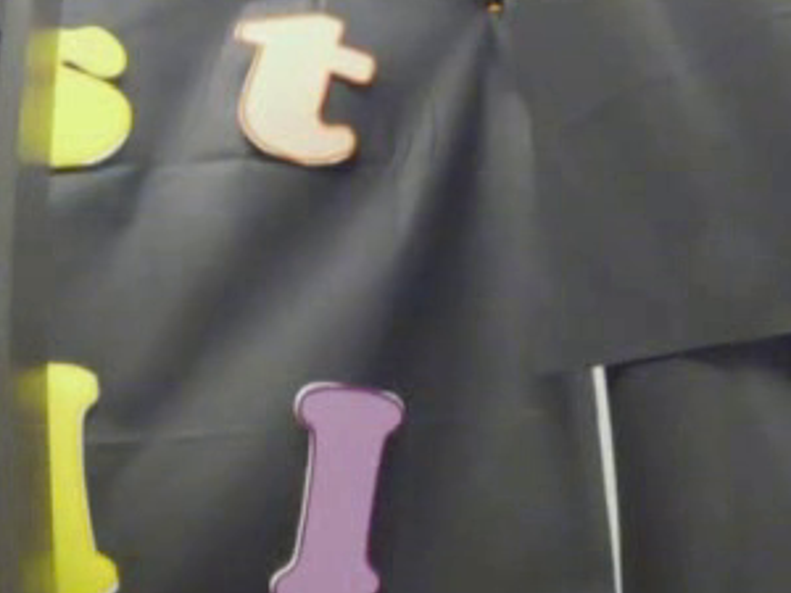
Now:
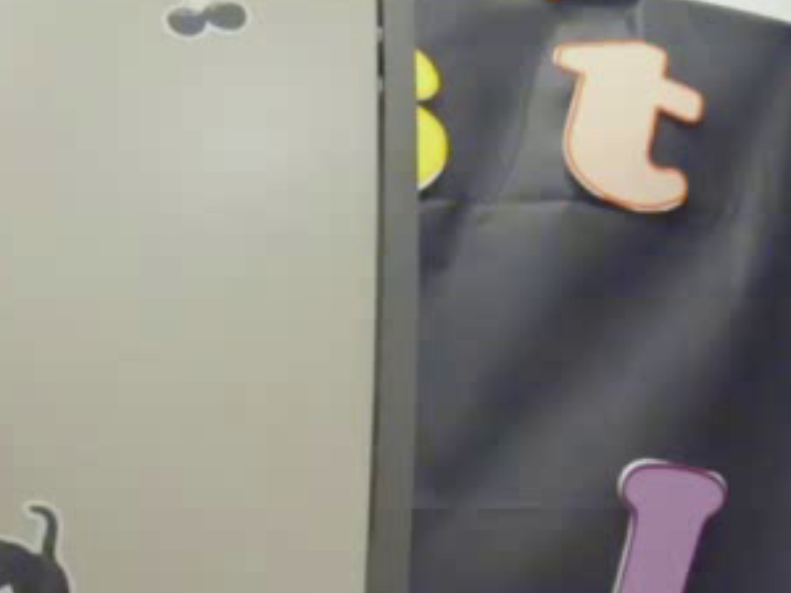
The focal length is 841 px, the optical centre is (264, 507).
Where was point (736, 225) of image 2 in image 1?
[404, 172]
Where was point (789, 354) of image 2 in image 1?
[459, 284]
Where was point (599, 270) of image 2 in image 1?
[275, 219]
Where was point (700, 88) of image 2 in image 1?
[373, 52]
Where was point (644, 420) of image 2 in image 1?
[323, 349]
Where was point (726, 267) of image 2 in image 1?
[394, 209]
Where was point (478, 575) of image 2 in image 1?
[176, 500]
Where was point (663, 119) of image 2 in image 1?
[335, 82]
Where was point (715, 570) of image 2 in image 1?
[404, 483]
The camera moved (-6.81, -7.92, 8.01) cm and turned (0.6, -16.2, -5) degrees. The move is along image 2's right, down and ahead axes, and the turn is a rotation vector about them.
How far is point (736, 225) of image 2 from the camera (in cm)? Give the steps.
In image 1: (404, 172)
Lens distortion: too large to triangulate
Depth ≈ 89.0 cm
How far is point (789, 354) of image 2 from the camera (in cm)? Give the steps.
In image 1: (459, 284)
Lens distortion: too large to triangulate
Depth ≈ 87.8 cm
